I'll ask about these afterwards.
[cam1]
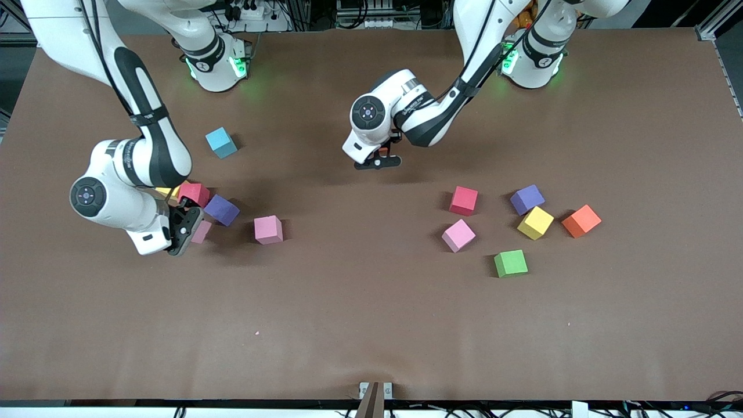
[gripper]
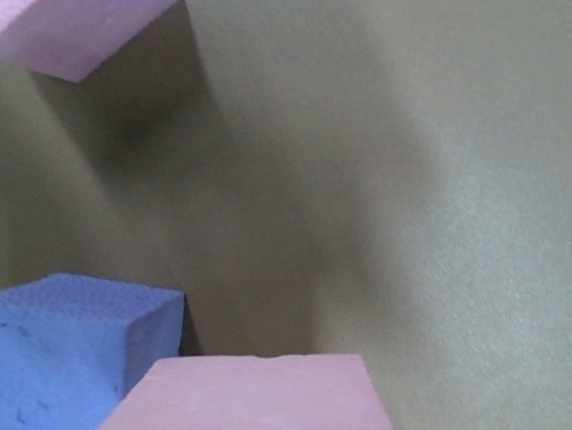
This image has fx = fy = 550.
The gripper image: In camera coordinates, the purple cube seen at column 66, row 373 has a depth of 182 millimetres.
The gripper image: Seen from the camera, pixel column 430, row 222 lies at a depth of 221 millimetres.
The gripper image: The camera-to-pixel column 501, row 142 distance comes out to 215 millimetres.
